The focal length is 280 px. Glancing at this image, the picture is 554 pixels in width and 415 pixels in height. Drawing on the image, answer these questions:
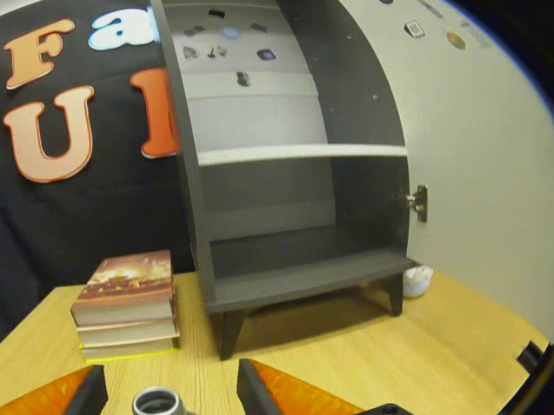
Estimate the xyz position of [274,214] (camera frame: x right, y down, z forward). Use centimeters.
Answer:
(-0.6, 1.8, 62.6)

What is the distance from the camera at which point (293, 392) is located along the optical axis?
0.332 feet

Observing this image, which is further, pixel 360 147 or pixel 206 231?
pixel 360 147

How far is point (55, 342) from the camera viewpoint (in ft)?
1.175

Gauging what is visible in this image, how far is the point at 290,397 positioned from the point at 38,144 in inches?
36.16

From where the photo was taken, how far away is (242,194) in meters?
0.595

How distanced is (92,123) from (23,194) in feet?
1.117

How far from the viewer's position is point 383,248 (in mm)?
503

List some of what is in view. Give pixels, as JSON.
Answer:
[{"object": "cabinet", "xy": [297, 144]}]

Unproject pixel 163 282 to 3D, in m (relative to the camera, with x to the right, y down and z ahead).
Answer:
(-0.186, 0.145, 0.423)

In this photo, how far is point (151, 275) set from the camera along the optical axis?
17.68 inches

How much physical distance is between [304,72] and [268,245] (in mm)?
512

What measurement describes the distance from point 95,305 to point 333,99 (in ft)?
2.252

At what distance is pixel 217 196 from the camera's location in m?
0.577

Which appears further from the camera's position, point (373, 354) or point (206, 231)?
point (373, 354)

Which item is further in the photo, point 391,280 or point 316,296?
point 316,296

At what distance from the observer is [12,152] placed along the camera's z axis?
55.5 centimetres

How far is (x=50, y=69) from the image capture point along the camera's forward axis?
58.5cm
